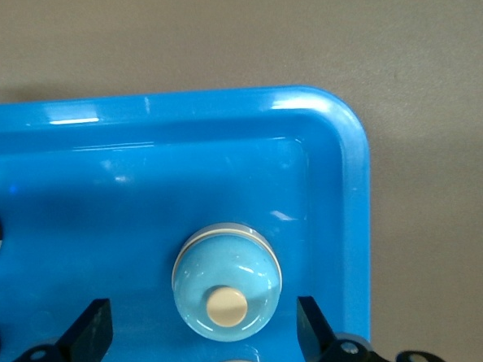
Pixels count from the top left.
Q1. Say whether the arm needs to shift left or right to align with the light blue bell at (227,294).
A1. Right.

